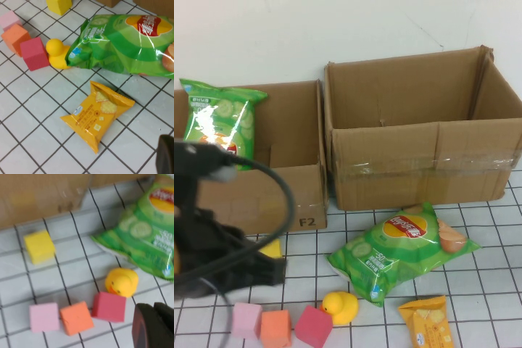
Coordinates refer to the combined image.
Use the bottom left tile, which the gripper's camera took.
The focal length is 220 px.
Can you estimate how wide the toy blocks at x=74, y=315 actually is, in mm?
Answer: Approximately 40 mm.
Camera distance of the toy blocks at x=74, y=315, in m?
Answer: 0.302 m from the camera.
